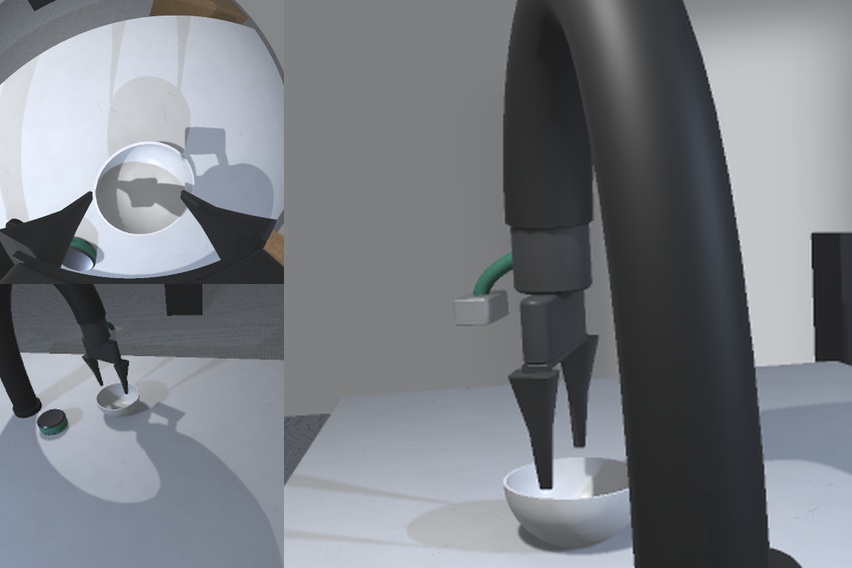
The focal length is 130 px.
**Now find how far point (121, 60) is from the can at (80, 255). (in centimeters) Round it. Number only.**
35

**Now find how far the bowl at (143, 188) is from point (118, 131). (in centimeters) Round it. Number only.**
10

**Now find how far point (197, 20) is from point (161, 274). (in centimeters) Round it. Number only.**
69

**Now find how far point (132, 224) is from point (5, 70). (in centimeters) Round it. Number only.**
179

**What's the depth to the can at (80, 255) in centimeters? Round it. Number only.**
15

**Guess how far the bowl at (143, 188) is from the lens. (in centimeters) Round it. Number only.**
20

**Pick the farther one: point (5, 70) or point (121, 60).**
point (5, 70)

